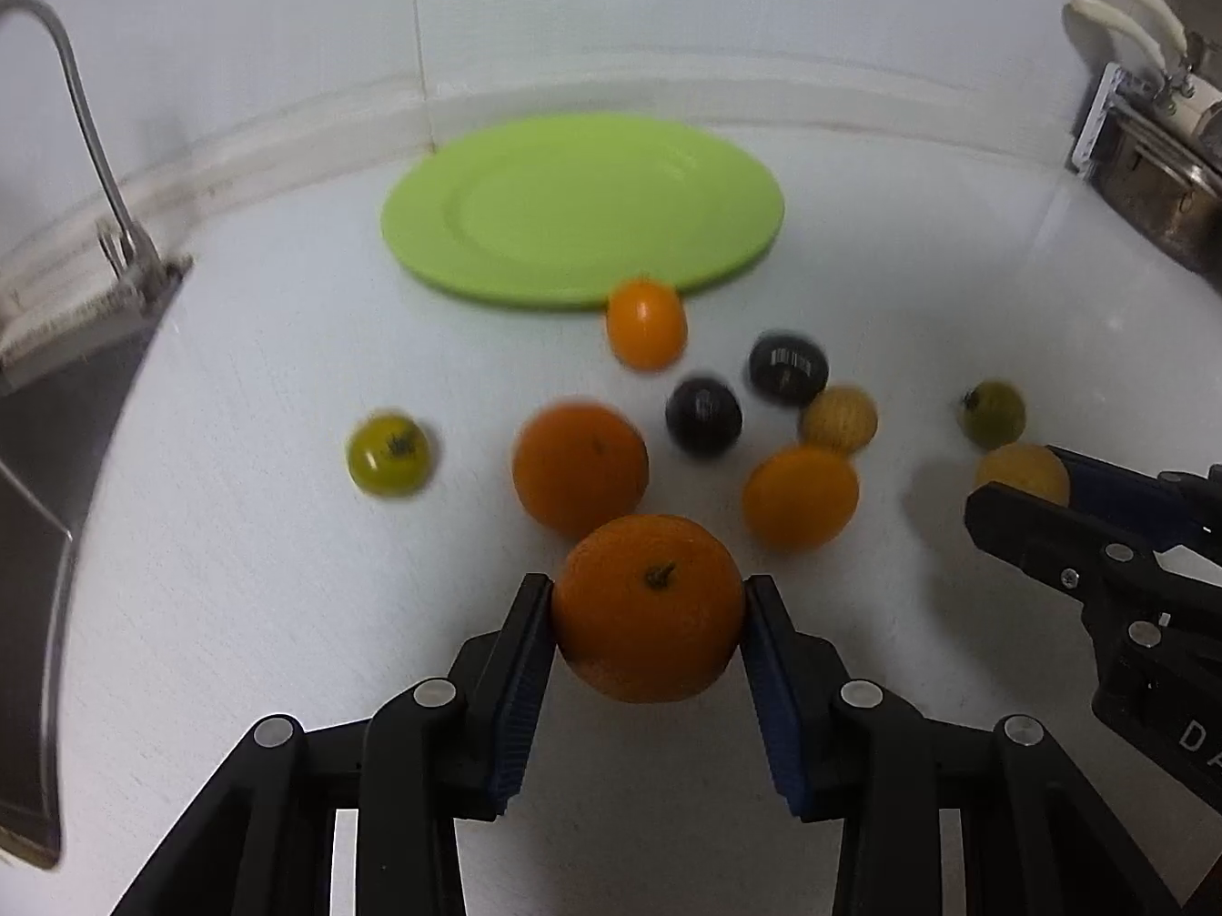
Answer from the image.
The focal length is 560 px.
**If the gripper picked up the dark stem at (660, 576), would it bring it closer to the camera or farther from the camera to place it at the smaller orange fruit at (647, 324)?**
farther

**The dark stem at (660, 576) is the target. Does the flat lime-green plate at (580, 206) need to go farther from the camera or closer to it to reach it? Answer with one word.**
closer

**Compared with 1.5 centimetres, is the smaller orange fruit at (647, 324) narrower?**
no

**To land on the flat lime-green plate at (580, 206), should the dark stem at (660, 576) move up or down on screen?**
up

**Ignoring horizontal offset, is the smaller orange fruit at (647, 324) down or up from the dark stem at (660, 576) in the frame?**
up

